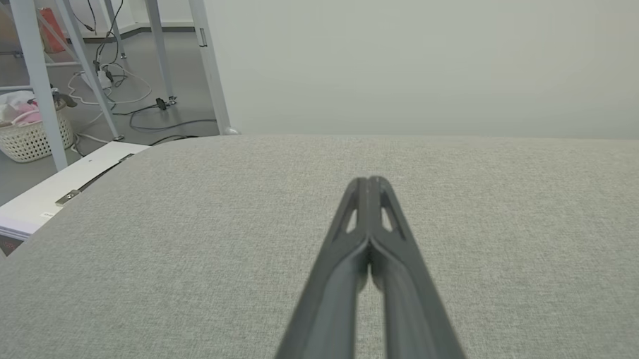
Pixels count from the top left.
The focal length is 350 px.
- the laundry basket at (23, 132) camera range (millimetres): 1201
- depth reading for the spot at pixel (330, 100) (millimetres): 698
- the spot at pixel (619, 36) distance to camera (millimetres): 512
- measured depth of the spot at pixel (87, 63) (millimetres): 1233
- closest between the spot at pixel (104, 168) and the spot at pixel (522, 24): spot at pixel (522, 24)
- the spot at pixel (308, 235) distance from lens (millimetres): 306
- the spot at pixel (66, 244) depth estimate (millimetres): 343
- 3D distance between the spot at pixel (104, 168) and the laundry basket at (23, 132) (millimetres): 620
